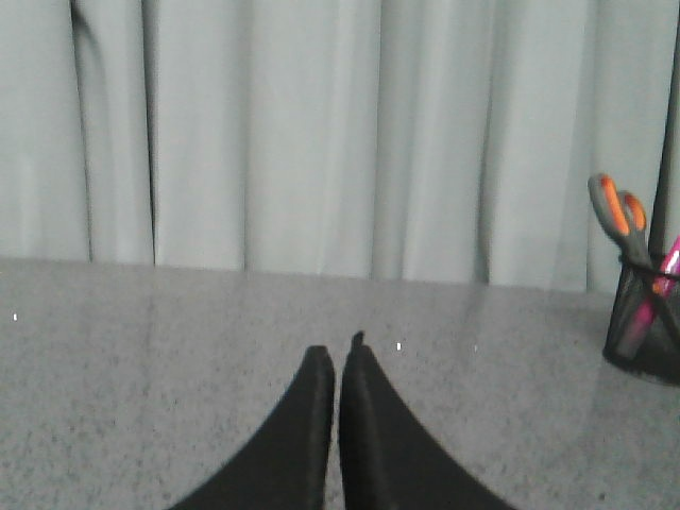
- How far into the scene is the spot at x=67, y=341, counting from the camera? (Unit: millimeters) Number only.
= 424
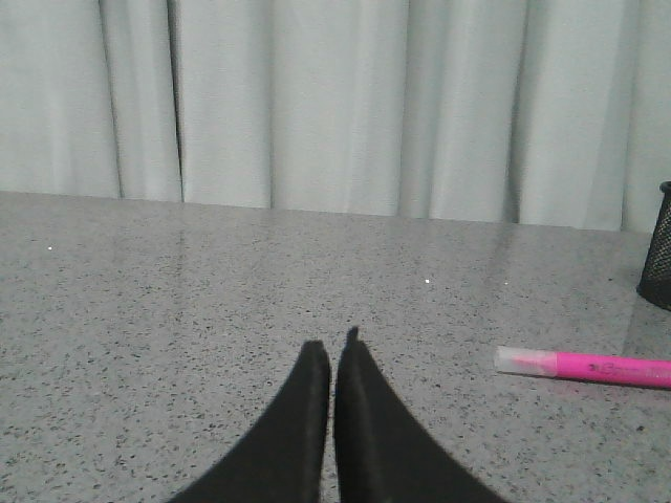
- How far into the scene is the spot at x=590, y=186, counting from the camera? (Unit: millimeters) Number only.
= 631
